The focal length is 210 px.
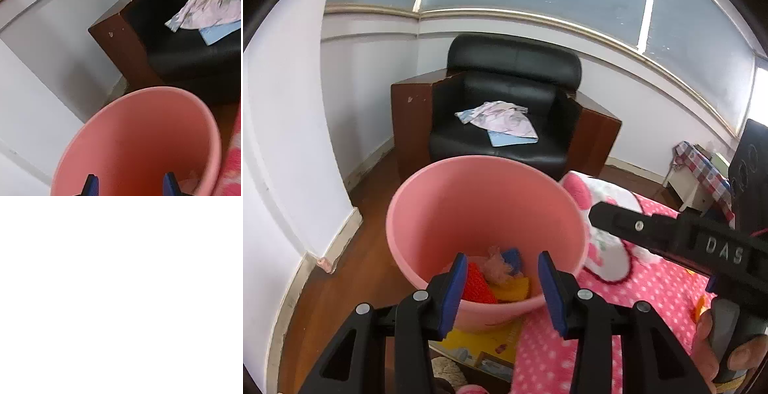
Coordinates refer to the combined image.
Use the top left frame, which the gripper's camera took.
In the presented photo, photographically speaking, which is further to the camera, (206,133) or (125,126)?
(125,126)

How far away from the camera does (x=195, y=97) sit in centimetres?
22.5

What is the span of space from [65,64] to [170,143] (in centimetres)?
98.2

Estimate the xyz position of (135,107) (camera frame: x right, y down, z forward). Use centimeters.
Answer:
(2.2, 1.4, 31.0)

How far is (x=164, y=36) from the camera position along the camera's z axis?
80.1cm

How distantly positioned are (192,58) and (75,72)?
740mm

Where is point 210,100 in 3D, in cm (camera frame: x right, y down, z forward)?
(34.8, 0.5, 77.4)

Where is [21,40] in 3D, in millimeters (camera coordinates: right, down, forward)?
(-506, -305, 984)

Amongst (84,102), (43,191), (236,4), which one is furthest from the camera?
(84,102)

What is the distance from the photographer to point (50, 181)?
34.12 inches

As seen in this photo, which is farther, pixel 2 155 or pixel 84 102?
pixel 84 102

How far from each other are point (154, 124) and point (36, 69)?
91.1 centimetres

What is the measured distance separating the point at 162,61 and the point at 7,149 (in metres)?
0.69

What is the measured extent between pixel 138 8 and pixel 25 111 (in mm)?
598

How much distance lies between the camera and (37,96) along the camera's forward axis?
31.70 inches

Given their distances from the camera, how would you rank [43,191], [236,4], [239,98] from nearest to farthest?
[236,4] < [239,98] < [43,191]

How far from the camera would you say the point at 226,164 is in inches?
6.82

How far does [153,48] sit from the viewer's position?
0.80 metres

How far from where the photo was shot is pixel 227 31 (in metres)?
0.59

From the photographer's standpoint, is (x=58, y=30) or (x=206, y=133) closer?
(x=206, y=133)

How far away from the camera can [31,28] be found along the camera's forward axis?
1.02 m

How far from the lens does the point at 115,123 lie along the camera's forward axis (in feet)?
1.08

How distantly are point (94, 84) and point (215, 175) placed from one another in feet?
3.89
